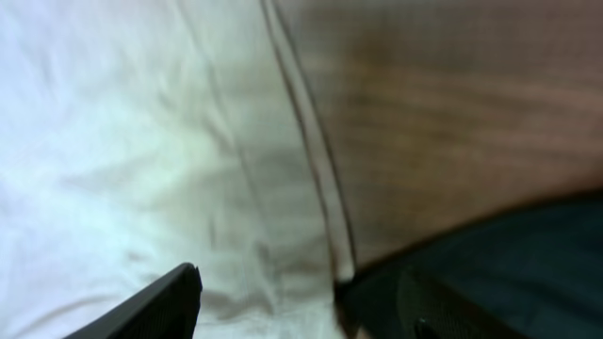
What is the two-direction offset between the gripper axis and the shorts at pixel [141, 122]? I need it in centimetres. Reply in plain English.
To center the shorts at pixel [141, 122] on the tool axis, the gripper moves 7.2 cm to the left and 3.2 cm up.
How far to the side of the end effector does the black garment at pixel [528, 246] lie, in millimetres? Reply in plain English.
The left/right gap between the gripper fingers and the black garment at pixel [528, 246] measures 104 mm to the right.
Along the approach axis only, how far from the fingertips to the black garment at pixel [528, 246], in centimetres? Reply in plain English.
To be level with the black garment at pixel [528, 246], the gripper must still advance 4.0 cm.
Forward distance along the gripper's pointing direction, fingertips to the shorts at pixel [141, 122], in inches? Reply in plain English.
The axial distance from the jaws to the shorts at pixel [141, 122] is 2.5 in.
